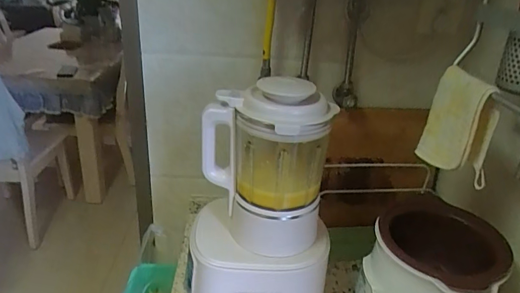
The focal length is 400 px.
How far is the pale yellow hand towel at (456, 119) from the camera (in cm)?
59.1
